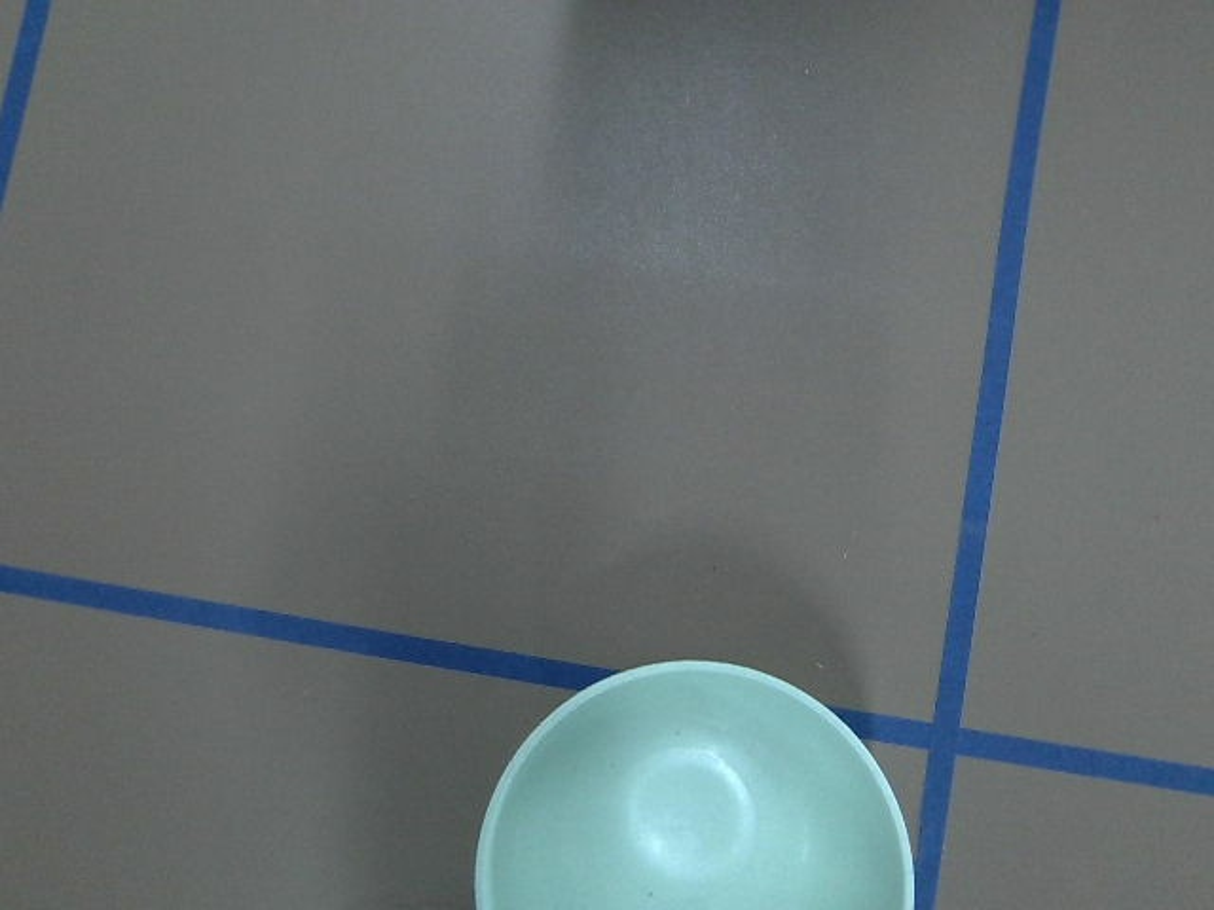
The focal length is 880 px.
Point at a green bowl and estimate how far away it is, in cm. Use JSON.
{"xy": [693, 785], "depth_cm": 32.0}
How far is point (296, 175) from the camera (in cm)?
34.6
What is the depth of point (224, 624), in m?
0.332
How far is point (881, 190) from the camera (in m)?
0.345
